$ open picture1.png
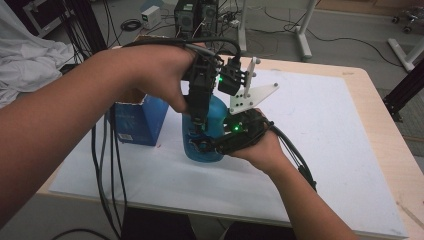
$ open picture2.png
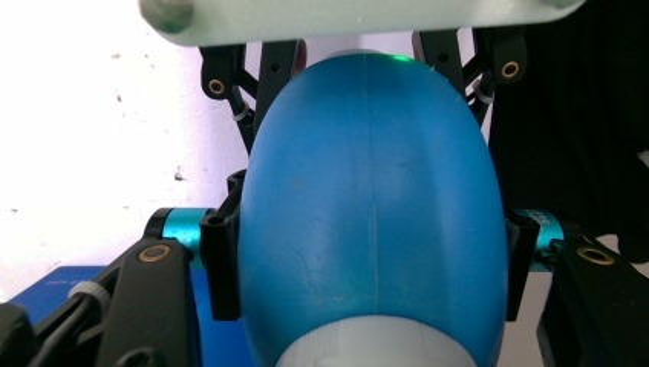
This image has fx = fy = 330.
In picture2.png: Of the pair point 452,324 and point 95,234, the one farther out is point 95,234.
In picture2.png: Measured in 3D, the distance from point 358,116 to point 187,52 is 222 mm.
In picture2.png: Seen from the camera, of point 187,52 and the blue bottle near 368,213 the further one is point 187,52.
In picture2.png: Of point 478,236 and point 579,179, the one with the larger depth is point 579,179.
